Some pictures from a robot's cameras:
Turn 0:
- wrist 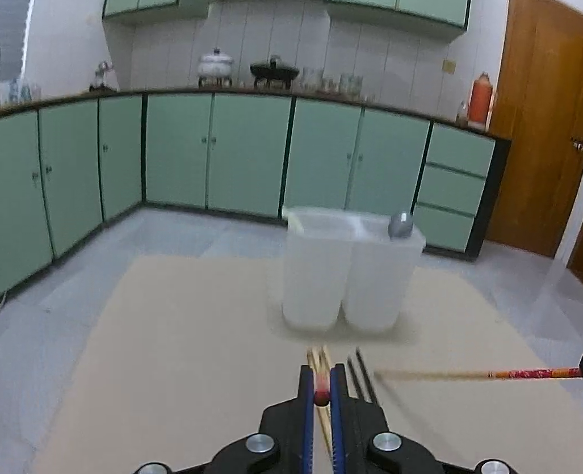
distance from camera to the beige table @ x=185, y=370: 12.4 inches
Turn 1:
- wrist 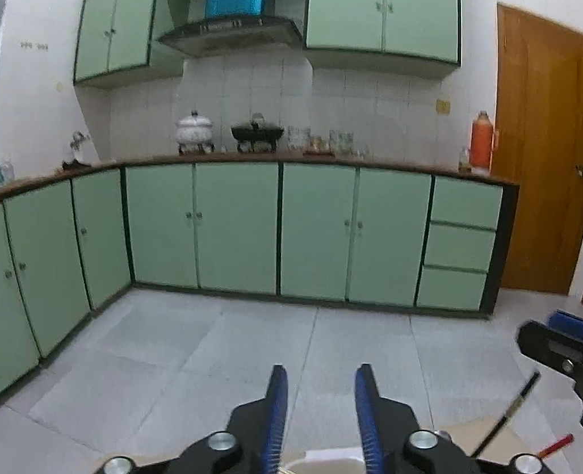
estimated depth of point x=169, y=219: 72.8 inches
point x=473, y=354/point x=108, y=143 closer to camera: point x=473, y=354
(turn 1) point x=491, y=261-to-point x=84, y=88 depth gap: 14.5 inches
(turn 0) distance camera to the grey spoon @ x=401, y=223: 16.0 inches
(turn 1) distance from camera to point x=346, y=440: 37.3 inches
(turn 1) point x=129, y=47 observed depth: 67.3 inches
